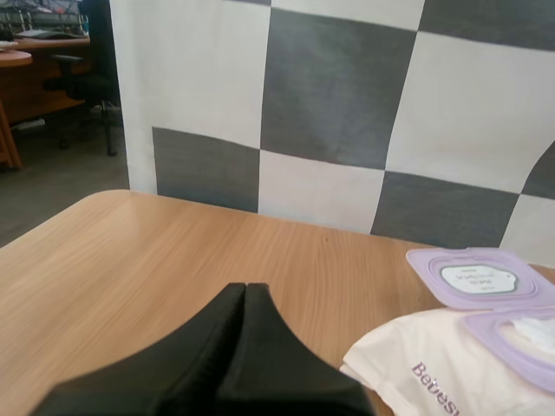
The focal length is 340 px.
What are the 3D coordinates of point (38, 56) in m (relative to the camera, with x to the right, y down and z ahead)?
(-1.696, -1.043, 2.310)

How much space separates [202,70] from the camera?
39.9cm

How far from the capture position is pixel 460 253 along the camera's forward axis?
0.30 metres

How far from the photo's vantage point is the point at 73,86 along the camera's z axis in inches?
86.80

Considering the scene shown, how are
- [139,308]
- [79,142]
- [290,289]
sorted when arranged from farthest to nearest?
1. [79,142]
2. [290,289]
3. [139,308]

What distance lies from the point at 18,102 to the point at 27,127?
0.633 feet

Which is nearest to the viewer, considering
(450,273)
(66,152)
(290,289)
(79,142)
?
(450,273)

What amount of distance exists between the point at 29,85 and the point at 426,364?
9.676 feet

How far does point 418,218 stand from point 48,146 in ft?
8.72

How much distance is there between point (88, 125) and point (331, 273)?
3.03 m

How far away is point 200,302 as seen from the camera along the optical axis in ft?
1.03

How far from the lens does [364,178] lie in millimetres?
414

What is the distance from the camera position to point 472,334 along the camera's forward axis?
0.691 feet

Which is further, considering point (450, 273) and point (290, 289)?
point (290, 289)

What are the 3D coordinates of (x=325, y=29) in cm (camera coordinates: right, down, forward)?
(4.4, -18.8, 35.5)

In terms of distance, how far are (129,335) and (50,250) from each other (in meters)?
0.16

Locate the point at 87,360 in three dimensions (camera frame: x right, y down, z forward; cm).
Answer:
(-14.9, 11.6, 25.4)

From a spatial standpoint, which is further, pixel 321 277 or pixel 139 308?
pixel 321 277

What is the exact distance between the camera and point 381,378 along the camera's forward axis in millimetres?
224

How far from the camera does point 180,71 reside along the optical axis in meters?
0.41

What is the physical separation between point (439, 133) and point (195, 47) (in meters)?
0.29

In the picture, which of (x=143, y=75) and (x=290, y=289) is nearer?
(x=290, y=289)

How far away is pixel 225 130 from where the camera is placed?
42.7 centimetres
